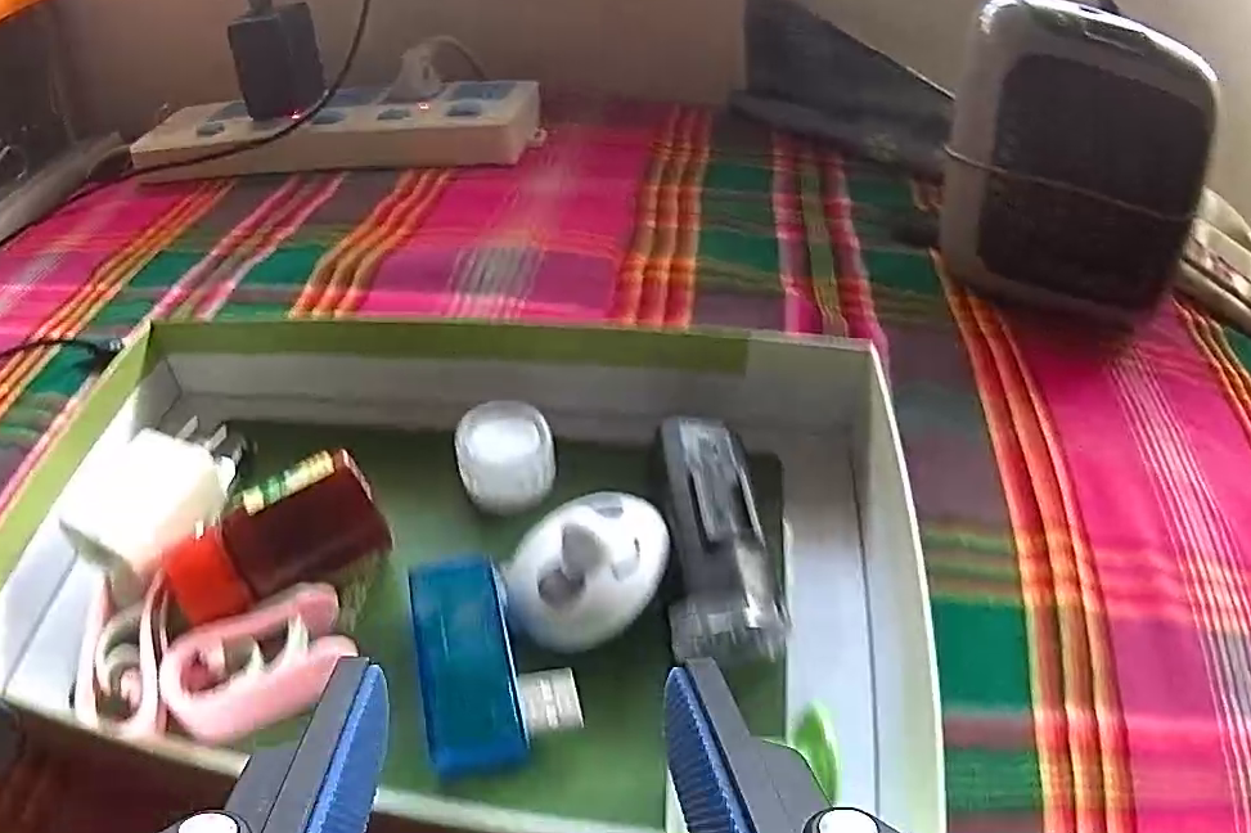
Measured across, the white round gadget located at <584, 572> comes to 4.4 cm.
Taking depth into account, the white round gadget located at <584, 572> and the shallow green-rimmed box located at <813, 415> are 9.6 cm apart.
